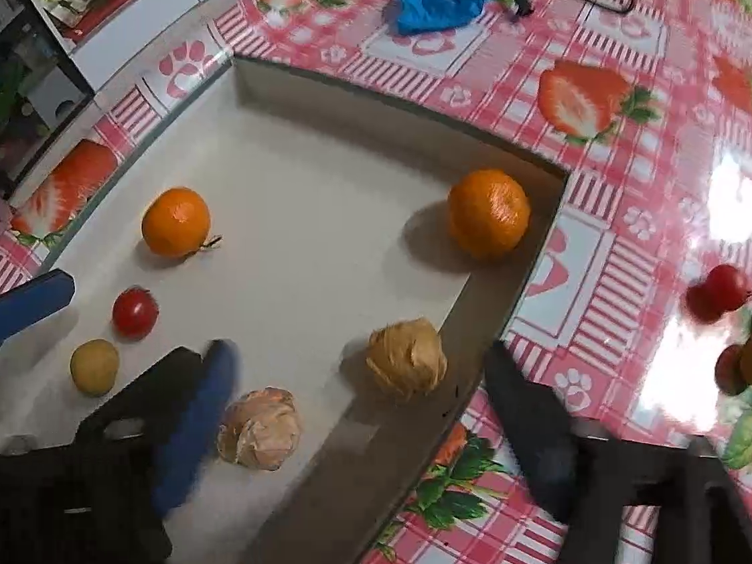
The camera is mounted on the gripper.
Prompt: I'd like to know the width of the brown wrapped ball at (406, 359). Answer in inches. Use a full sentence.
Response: The physical width of the brown wrapped ball at (406, 359) comes out to 1.1 in.

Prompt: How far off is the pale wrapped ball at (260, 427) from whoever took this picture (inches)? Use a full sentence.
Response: The range from the camera to the pale wrapped ball at (260, 427) is 5.0 in.

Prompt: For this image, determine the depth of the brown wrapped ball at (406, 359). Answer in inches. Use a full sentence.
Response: The estimated depth of the brown wrapped ball at (406, 359) from the camera is 5.5 in.

